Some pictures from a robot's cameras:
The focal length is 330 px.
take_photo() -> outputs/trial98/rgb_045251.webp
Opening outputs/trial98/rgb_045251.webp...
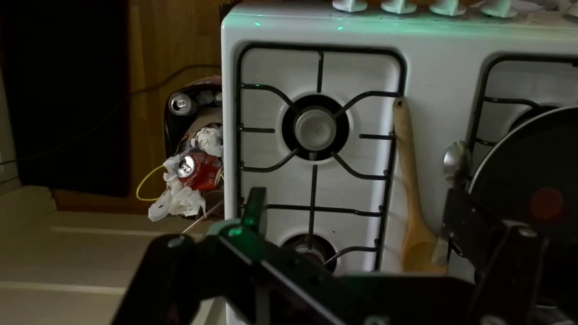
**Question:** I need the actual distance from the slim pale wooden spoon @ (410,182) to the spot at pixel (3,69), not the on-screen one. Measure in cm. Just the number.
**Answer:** 168.4

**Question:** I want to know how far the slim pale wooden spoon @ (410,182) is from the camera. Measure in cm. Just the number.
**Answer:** 47.7

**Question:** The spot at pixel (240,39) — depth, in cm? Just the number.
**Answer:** 45.0

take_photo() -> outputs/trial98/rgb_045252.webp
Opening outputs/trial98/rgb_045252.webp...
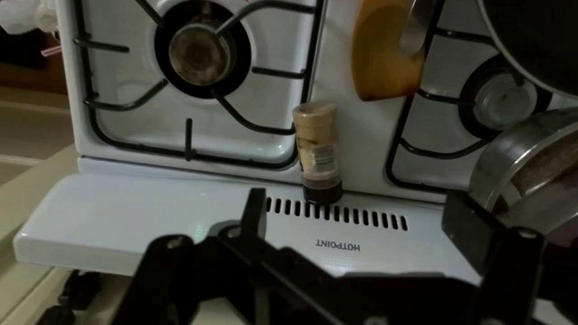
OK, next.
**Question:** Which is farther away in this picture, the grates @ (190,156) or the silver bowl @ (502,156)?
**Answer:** grates

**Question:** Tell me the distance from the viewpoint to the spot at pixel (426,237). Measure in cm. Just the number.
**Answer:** 35.5

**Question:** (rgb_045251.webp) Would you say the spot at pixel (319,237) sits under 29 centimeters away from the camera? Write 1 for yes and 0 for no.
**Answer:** 0

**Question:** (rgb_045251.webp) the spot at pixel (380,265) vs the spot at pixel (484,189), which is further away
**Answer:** spot at pixel (380,265)

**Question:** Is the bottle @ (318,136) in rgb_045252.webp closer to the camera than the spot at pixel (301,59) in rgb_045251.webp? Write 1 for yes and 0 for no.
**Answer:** 1

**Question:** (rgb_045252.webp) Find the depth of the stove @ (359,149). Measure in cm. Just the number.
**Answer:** 36.7

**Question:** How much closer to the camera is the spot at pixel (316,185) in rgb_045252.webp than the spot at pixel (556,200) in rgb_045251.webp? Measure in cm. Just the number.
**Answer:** 11.2

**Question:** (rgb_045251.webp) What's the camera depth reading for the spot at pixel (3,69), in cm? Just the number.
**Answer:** 137.2

